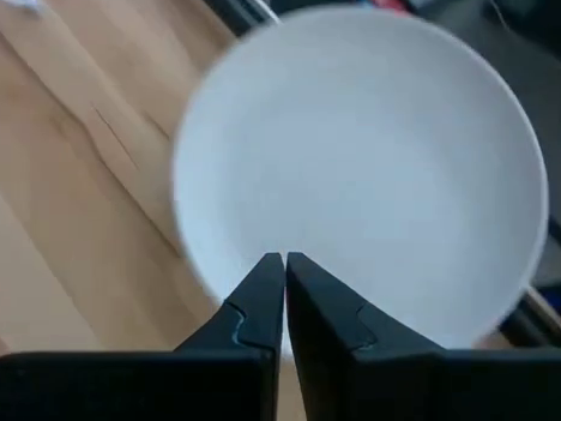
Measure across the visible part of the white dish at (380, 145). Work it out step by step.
Real size ~ 20.4 cm
Edges: (179, 130), (548, 204)
Apparent size = sqrt((548 - 179)**2 + (204 - 130)**2) = 376 px
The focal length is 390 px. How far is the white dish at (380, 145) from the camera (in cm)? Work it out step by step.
Depth = focal length * real size / apparent size = 390 * 20.4 / 376 = 21.2 cm
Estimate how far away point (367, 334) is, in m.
0.062
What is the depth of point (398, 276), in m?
0.223
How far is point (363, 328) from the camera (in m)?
0.064
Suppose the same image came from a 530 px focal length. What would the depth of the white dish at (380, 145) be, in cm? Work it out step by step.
Depth = focal length * real size / apparent size = 530 * 20.4 / 376 = 28.8 cm
